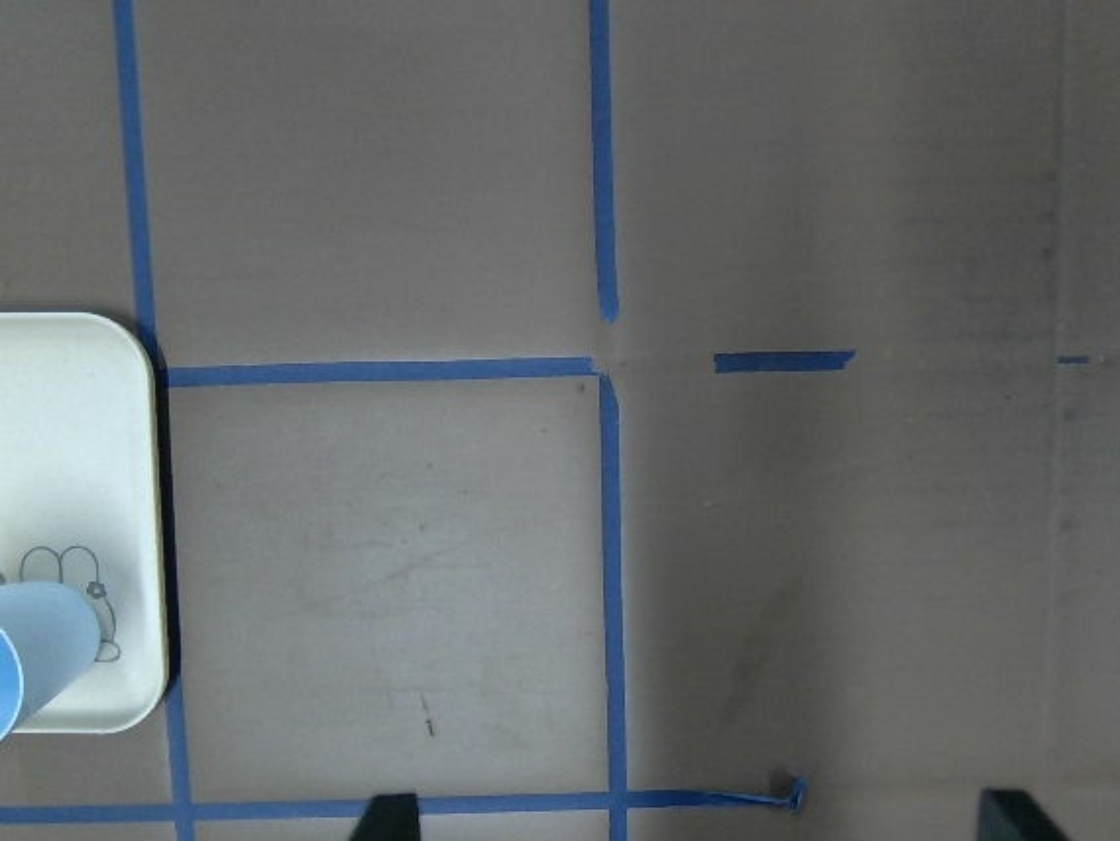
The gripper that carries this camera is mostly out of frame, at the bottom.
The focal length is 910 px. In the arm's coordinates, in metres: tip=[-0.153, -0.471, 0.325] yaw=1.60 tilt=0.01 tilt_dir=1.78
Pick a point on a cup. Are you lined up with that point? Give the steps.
Cup: pixel (50, 629)
Spot straight below the gripper: (651, 518)
Error right in the image ≈ -0.294 m
Error up in the image ≈ -0.042 m
Image right, in the arm's axes = (cos(yaw), sin(yaw)) = (cos(1.60), sin(1.60)) = (-0.029, 1.000)
Image up, in the arm's axes = (-sin(yaw), cos(yaw)) = (-1.000, -0.029)
Move = error right × image right + error up × image up = -0.294 × (-0.029, 1.000) + (-0.042) × (-1.000, -0.029) = (0.051, -0.293) m
New position = tip + move = (-0.153, -0.471) + (0.051, -0.293) = (-0.102, -0.764) m
Distance to move = √(0.051² + (-0.293)²) = 0.297 m
Lined up (within 0.02 m)? 0.297 ≥ 0.02, so no
